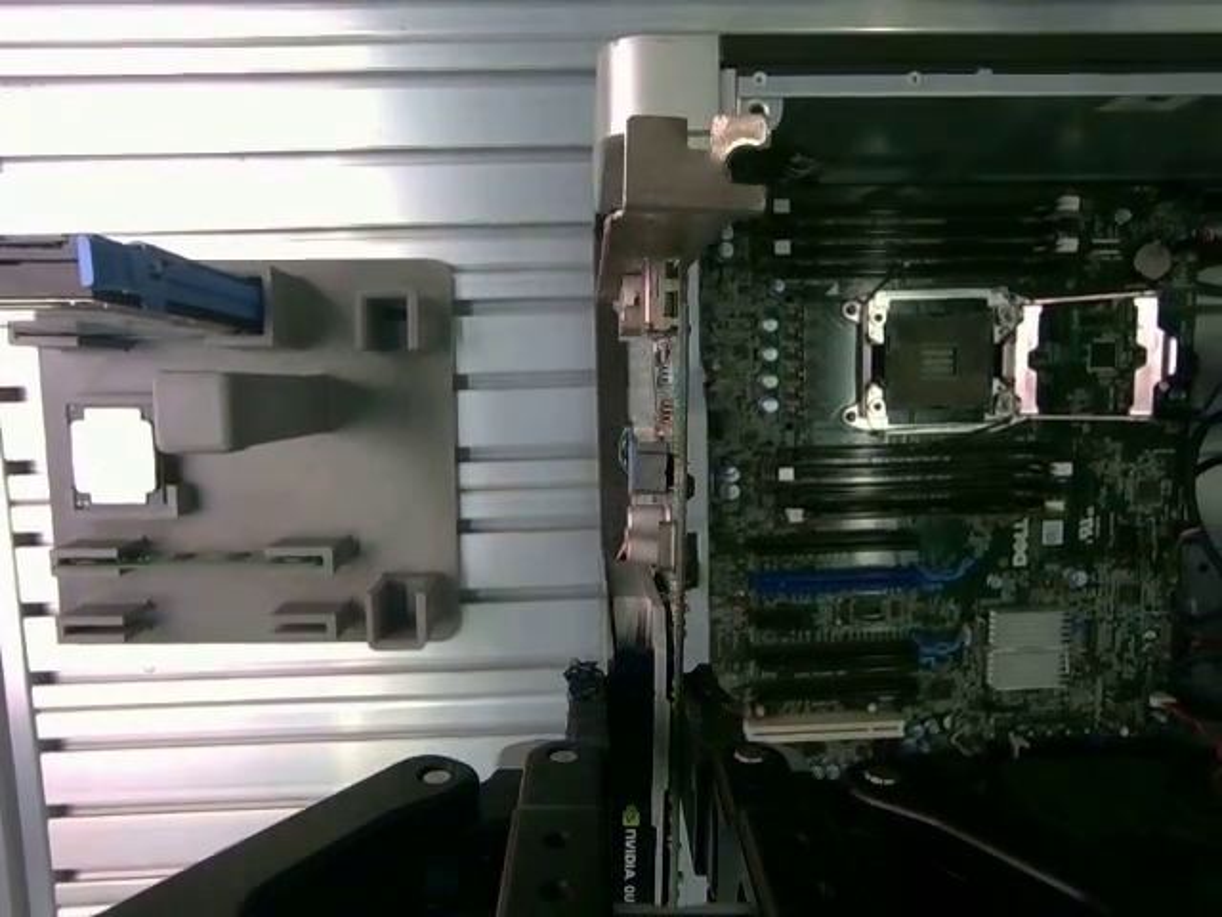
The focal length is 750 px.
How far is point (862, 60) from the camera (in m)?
0.24
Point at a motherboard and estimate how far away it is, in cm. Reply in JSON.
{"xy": [948, 367], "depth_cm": 39.7}
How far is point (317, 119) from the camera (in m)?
0.39
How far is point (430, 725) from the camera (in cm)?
43.3
